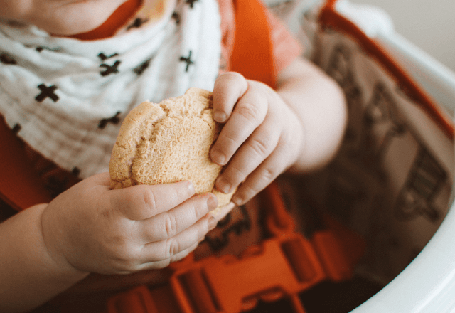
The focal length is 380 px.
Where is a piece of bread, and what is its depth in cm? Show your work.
Pixel: (169, 145)
Endpoints: (111, 156), (216, 136)
Apparent span = √((216 − 111)² + (156 − 136)²) = 107 px
Actual span ≈ 5.6 cm
Depth = focal length × actual span / apparent span = 380 × 5.6 / 107 = 19.9 cm
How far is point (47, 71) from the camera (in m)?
0.27
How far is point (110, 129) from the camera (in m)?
0.27
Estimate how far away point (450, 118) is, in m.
0.29
